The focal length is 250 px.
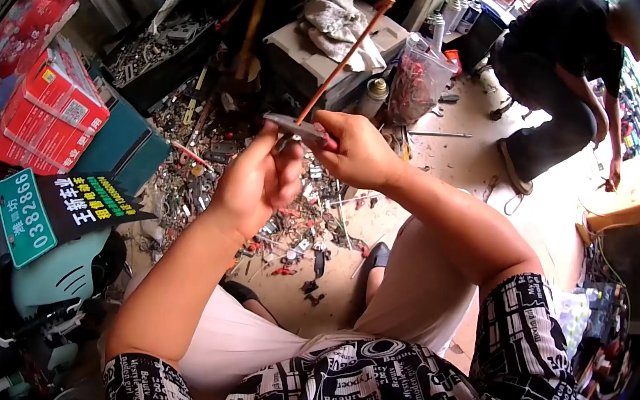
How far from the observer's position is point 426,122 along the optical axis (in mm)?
801

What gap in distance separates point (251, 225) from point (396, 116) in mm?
636

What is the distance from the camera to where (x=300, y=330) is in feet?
2.14

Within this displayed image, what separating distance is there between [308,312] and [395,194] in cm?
50.9

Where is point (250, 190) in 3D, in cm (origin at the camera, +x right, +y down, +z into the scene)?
(-6.5, -0.8, 23.3)

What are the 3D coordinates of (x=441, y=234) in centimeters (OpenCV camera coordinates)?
(14.9, 4.3, 28.3)

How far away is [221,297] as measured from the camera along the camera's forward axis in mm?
371

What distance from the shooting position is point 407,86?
61.3 cm

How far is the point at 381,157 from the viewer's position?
283 millimetres

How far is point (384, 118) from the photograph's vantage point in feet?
2.51

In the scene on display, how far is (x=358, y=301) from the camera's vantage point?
27.01 inches

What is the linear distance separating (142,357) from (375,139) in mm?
360

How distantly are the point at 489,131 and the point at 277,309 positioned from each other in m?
1.01

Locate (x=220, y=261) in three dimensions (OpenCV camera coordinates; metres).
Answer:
(-0.102, 0.065, 0.243)

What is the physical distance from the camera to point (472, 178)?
0.81m

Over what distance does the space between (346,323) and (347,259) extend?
196 millimetres

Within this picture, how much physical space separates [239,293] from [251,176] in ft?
1.63

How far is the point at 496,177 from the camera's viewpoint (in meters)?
0.82
